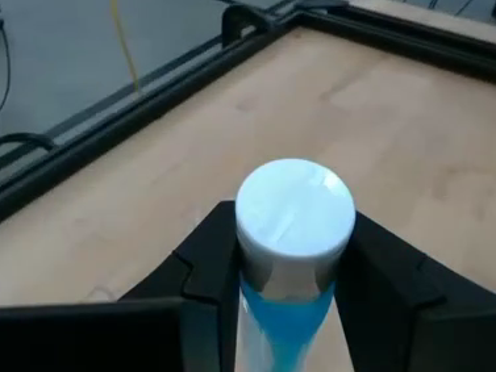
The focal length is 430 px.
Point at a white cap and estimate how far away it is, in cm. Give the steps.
Position in the image: (294, 204)
Edge pixels: (295, 159), (295, 299)
Apparent span = 299 − 159 = 140 px
Actual span ≈ 2.8 cm
Depth = focal length × actual span / apparent span = 430 × 2.8 / 140 = 8.6 cm
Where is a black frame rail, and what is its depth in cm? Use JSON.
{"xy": [458, 53], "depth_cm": 51.3}
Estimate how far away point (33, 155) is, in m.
1.592
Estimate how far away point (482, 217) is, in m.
0.334
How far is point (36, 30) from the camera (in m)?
2.439
